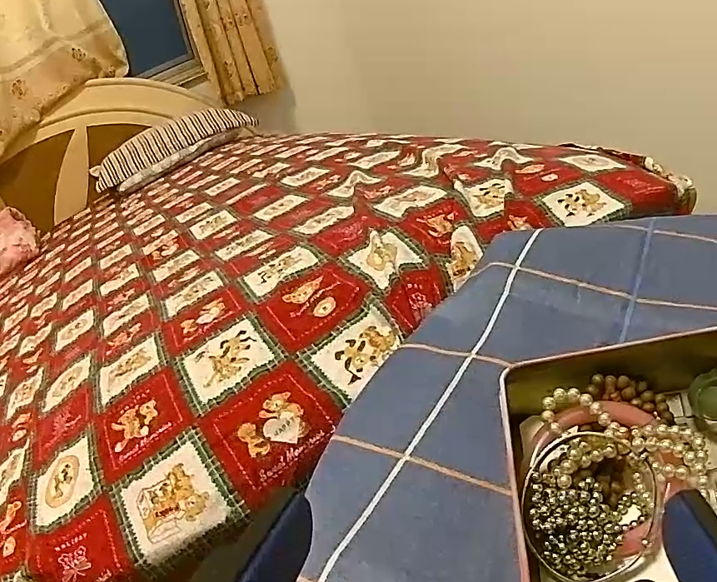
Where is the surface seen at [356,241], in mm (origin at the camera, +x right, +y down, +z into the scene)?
(-3, -53, 542)

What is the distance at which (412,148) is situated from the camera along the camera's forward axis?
2.826 ft

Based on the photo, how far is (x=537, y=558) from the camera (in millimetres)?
187

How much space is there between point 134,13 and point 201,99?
1.838 ft

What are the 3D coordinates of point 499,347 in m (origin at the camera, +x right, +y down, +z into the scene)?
(0.094, 0.038, 0.332)

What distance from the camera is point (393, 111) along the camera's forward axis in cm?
241.5

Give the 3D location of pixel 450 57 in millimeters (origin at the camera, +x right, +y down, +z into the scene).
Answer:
(322, -961, 1917)

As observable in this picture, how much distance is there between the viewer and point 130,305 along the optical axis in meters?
0.676

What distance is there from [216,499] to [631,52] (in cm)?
155.1

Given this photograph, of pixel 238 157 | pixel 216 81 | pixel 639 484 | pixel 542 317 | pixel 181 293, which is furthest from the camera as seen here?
pixel 216 81

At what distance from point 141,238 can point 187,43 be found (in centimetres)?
147.3

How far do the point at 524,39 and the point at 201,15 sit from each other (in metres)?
1.347

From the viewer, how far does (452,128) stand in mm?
2128

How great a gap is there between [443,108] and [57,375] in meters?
1.907

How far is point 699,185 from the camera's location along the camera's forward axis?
4.195 ft

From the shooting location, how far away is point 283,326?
446mm

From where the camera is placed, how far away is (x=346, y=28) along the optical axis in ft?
7.776

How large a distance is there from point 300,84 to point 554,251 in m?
2.246

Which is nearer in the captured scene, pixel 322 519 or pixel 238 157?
pixel 322 519

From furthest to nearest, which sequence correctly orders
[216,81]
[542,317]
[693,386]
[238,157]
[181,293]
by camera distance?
1. [216,81]
2. [238,157]
3. [181,293]
4. [542,317]
5. [693,386]

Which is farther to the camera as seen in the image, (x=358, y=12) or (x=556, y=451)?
(x=358, y=12)

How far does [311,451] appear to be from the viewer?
34.9cm

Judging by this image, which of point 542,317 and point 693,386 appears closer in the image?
point 693,386
